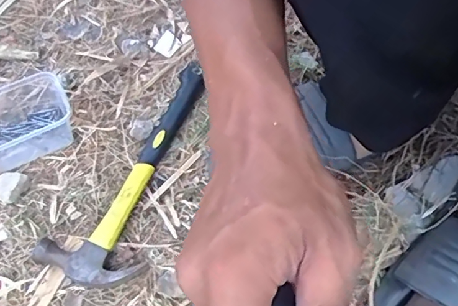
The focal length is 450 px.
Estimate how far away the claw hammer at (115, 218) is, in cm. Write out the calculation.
Edge pixels: (199, 65), (35, 261)
Actual size across the line of sight: about 25.4 cm
Apparent size = sqrt((199 - 35)^2 + (261 - 65)^2) = 256 px
Depth = focal length * actual size / apparent size = 450 * 25.4 / 256 = 44.6 cm
